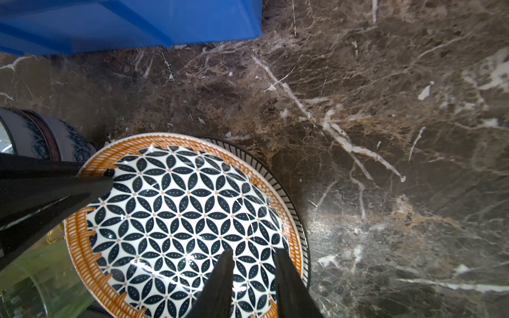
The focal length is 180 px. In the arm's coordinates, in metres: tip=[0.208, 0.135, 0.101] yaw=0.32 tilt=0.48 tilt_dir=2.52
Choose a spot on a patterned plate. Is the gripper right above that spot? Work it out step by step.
Patterned plate: pixel (189, 203)
Spot straight below the gripper: (272, 216)
Offset right in the image ≈ -0.081 m
Offset up in the image ≈ 0.003 m
Image right, in the arm's axes = (cos(yaw), sin(yaw)) = (cos(0.32), sin(0.32)) = (0.949, 0.315)
Image up, in the arm's axes = (-sin(yaw), cos(yaw)) = (-0.315, 0.949)
Move = offset right × image right + offset up × image up = -0.081 × (0.949, 0.315) + 0.003 × (-0.315, 0.949) = (-0.078, -0.023) m
Target = tip + move = (0.208, 0.135) + (-0.078, -0.023) = (0.130, 0.112) m
Length of the move = √((-0.078)² + (-0.023)²) = 0.081 m
Lined up (within 0.02 m)? 0.081 ≥ 0.02, so no
